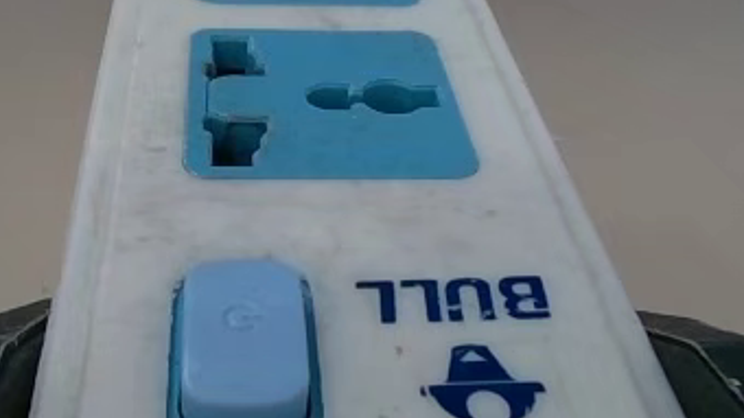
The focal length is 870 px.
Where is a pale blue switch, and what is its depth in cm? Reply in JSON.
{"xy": [243, 357], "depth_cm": 6.8}
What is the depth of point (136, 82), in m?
0.104
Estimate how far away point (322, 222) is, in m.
0.084
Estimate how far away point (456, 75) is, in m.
0.108
